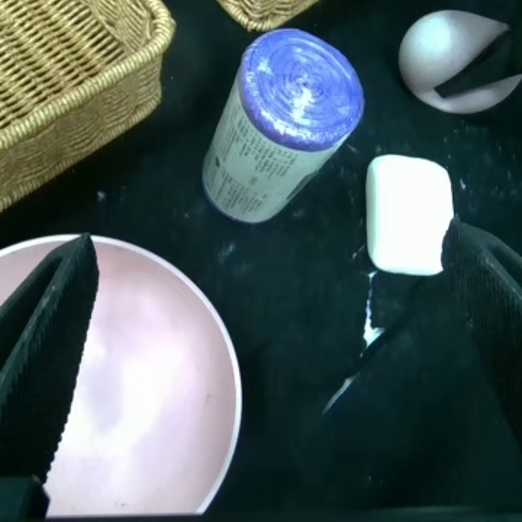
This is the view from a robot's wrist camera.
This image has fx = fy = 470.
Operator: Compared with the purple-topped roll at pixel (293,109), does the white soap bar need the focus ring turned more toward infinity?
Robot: Yes
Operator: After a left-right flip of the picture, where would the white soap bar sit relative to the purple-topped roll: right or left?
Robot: Left
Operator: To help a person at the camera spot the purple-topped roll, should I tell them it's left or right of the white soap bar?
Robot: Left
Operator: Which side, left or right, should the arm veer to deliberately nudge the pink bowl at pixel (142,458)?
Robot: Left
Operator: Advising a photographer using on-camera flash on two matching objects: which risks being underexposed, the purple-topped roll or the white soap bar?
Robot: The white soap bar
